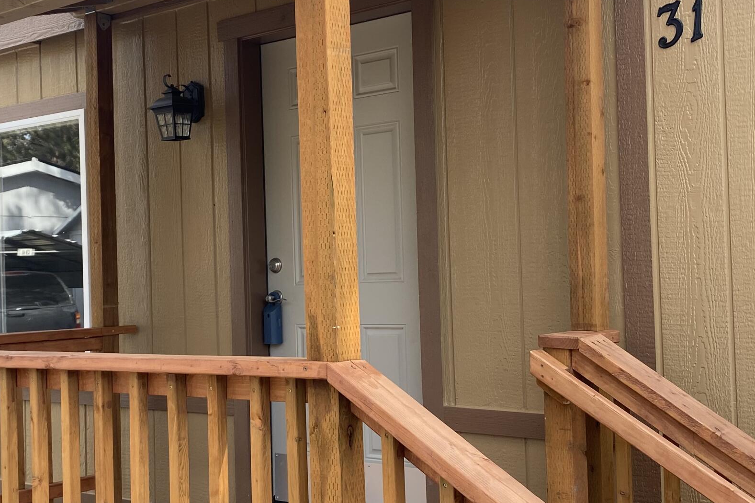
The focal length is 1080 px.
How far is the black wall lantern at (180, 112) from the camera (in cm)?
477.1
